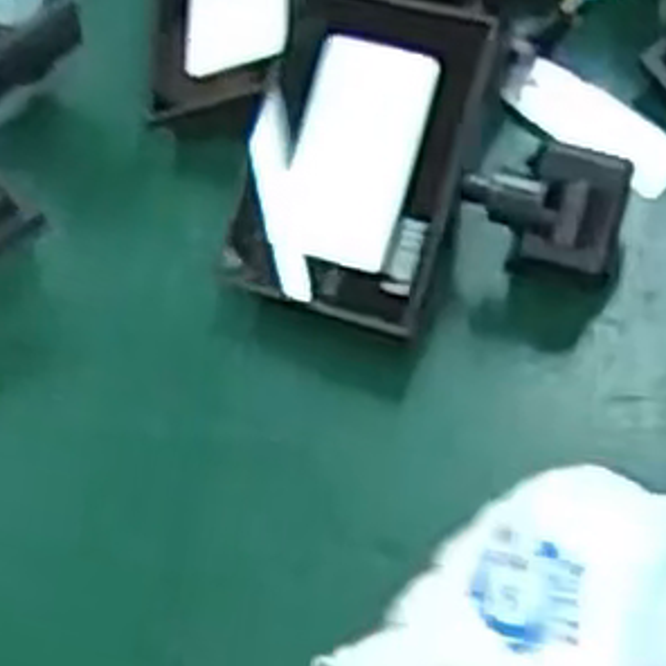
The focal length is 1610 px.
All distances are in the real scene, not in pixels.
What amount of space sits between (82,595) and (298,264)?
13.1 cm

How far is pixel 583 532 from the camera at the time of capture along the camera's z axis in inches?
16.91

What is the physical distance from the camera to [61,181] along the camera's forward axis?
61.6cm

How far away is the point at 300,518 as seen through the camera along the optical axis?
527 mm

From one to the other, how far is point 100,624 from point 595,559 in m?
0.172

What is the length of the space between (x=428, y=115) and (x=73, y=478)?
170mm

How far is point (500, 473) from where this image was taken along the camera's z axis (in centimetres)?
53.8

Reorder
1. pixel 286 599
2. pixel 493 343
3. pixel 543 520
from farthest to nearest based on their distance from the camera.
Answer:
1. pixel 493 343
2. pixel 286 599
3. pixel 543 520

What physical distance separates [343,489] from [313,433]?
22mm

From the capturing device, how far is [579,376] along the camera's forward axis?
0.552 metres

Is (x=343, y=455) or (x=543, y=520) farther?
(x=343, y=455)

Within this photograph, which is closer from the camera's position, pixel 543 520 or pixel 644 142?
pixel 543 520

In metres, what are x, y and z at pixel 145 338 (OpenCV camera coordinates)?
(-0.066, 0.002, 0.568)

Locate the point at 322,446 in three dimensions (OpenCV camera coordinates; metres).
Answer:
(-0.003, 0.038, 0.539)

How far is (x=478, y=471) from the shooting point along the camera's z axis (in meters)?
0.538

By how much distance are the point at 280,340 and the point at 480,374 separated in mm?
70

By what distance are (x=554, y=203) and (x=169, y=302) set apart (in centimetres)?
14.2

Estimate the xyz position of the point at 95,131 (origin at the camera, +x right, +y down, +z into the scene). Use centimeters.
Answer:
(-9.2, -7.9, 62.6)

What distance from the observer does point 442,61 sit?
1.763 feet

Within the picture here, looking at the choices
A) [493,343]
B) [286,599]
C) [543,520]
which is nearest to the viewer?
[543,520]

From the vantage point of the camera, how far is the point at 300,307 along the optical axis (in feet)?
1.800

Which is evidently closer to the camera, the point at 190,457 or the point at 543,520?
the point at 543,520

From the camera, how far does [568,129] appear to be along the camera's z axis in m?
0.609
